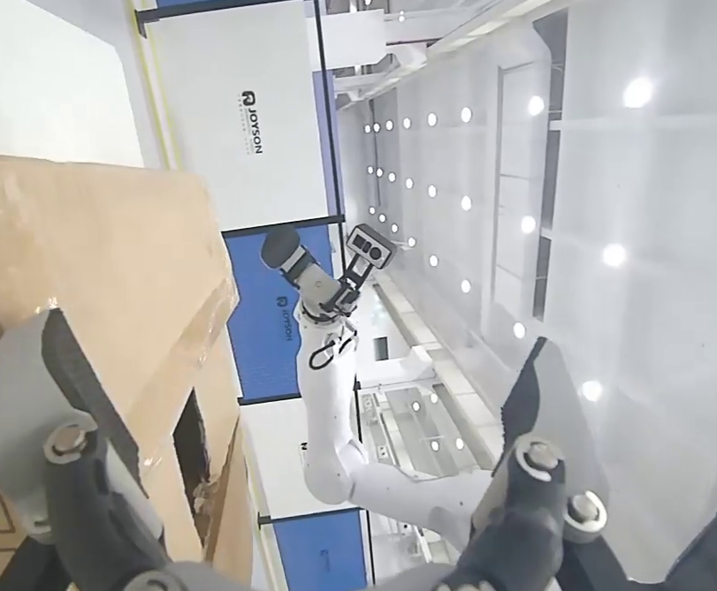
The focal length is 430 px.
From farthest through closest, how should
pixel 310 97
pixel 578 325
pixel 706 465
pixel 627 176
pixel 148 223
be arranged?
pixel 578 325, pixel 627 176, pixel 706 465, pixel 310 97, pixel 148 223

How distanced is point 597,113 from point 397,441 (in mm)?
4670

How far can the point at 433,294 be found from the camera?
7525mm

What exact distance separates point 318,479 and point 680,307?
4565 mm

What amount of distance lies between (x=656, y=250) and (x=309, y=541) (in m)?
4.360

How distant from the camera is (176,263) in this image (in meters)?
0.221

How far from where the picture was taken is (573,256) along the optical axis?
5.133 m

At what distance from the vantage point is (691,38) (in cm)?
380.0

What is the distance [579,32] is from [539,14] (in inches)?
18.98

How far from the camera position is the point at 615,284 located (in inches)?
185.23

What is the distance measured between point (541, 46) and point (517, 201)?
1.753 meters

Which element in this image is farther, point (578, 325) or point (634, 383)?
point (578, 325)

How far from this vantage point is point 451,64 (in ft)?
20.559

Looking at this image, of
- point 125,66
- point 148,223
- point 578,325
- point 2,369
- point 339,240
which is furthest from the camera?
point 578,325

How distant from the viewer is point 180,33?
255.7 cm

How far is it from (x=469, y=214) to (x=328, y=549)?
4870 millimetres

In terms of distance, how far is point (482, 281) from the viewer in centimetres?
645.6

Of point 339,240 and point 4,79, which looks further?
point 339,240

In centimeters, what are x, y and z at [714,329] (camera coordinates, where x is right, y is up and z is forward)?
(309.1, -29.0, 381.2)

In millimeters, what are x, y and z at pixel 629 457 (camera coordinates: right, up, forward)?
(2843, -1695, 4514)

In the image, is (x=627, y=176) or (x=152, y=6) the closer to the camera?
(x=152, y=6)

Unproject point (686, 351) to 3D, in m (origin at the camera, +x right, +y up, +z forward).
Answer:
(3.016, -0.511, 4.036)

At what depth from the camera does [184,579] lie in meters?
0.057
